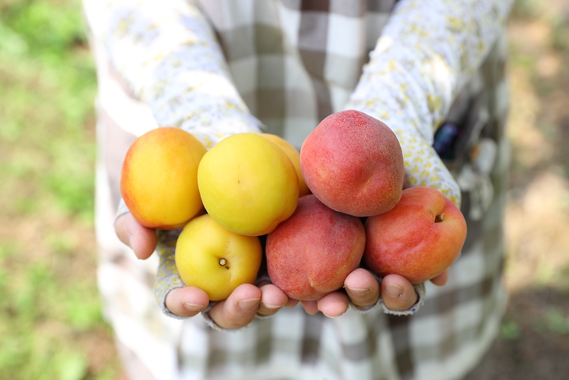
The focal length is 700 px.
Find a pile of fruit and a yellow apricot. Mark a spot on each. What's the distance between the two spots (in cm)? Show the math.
Pile of fruit: at (291, 207), depth ≈ 43.7 cm
Yellow apricot: at (248, 184), depth ≈ 42.2 cm
Difference across the image ≈ 3.0 cm
Depth difference = 43.7 − 42.2 = 1.5 cm
Total distance = √(difference across the image² + depth difference²) = √(3.0² + 1.5²) = 3.4 cm
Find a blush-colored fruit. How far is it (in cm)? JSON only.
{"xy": [314, 250], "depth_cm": 43.0}
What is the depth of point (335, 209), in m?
0.435
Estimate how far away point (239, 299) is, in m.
0.421
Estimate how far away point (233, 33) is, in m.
0.552
